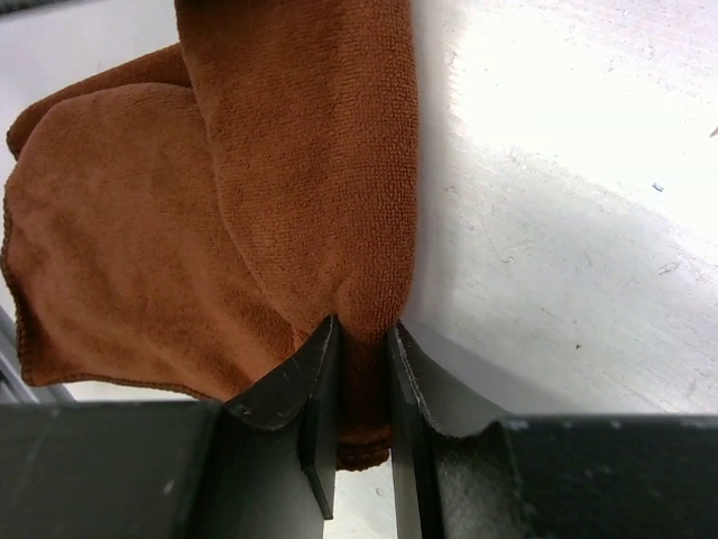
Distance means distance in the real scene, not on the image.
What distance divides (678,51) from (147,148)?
19.2 centimetres

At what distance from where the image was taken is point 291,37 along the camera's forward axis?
0.486 ft

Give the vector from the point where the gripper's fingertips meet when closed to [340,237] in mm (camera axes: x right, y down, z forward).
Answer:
(-8, -31, -6)

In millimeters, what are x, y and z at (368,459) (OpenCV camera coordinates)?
(0, 59, 142)

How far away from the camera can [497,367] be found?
0.141 metres

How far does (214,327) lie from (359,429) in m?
0.083

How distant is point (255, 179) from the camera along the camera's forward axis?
156 millimetres

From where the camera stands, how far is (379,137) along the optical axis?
0.139 metres

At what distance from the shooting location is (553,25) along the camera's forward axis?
124mm

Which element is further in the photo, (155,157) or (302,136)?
(155,157)

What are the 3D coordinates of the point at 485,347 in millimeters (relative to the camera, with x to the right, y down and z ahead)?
(38, 23, 142)

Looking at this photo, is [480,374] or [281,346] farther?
[281,346]

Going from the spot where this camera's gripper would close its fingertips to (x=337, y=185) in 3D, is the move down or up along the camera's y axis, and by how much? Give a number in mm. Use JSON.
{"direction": "up", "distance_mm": 47}

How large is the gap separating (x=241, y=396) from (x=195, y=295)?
0.120 m

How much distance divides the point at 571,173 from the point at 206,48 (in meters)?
0.134

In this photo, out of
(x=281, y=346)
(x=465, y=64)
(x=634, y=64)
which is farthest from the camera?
(x=281, y=346)

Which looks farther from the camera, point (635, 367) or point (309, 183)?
point (309, 183)

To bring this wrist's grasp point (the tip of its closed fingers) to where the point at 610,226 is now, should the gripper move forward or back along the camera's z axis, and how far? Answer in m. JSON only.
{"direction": "back", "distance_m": 0.027}

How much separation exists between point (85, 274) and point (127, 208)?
4.6cm

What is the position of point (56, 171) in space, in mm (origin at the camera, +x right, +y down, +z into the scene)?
(-155, -53, 218)

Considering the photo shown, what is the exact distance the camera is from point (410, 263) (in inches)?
5.59

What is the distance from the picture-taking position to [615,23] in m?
0.117

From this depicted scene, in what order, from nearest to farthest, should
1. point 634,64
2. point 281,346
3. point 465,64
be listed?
point 634,64 < point 465,64 < point 281,346

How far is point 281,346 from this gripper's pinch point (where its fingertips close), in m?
0.039

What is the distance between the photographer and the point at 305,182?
0.492ft

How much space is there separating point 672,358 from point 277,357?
12.8cm

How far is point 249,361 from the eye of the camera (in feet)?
0.591
